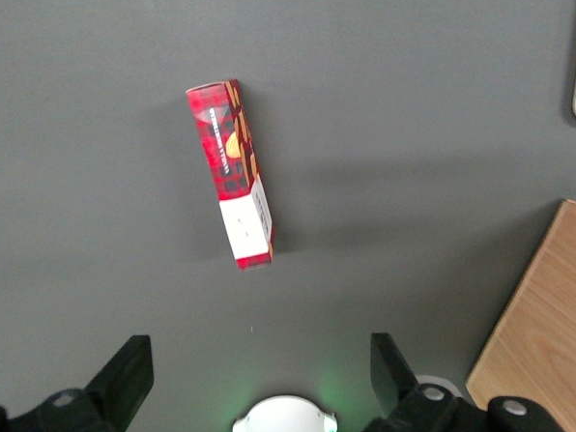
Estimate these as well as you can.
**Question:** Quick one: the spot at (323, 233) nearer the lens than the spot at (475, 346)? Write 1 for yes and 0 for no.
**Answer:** 1

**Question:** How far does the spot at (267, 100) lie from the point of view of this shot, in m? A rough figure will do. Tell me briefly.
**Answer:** The spot at (267, 100) sits about 0.47 meters away.

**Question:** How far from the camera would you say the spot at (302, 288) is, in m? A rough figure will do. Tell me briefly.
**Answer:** Looks like 0.57 meters.

